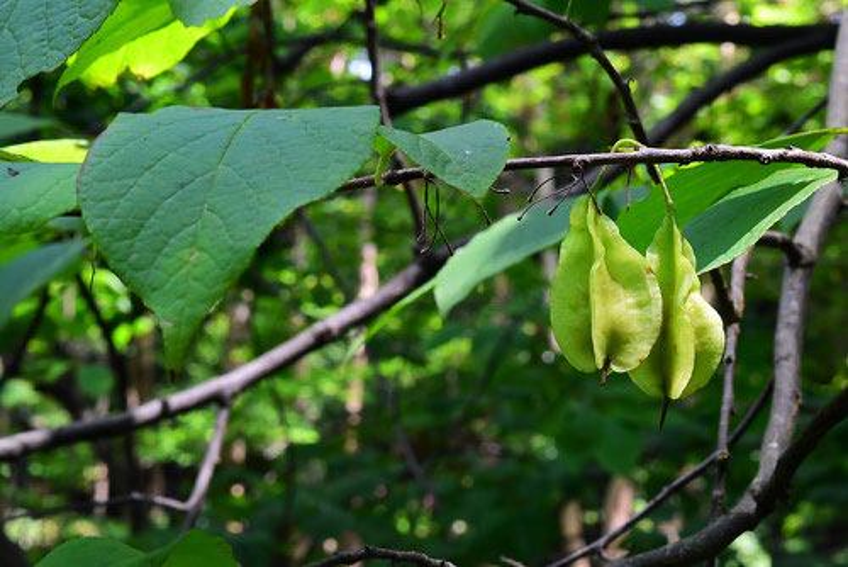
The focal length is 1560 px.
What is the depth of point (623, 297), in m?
0.33
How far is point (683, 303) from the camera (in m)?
0.34
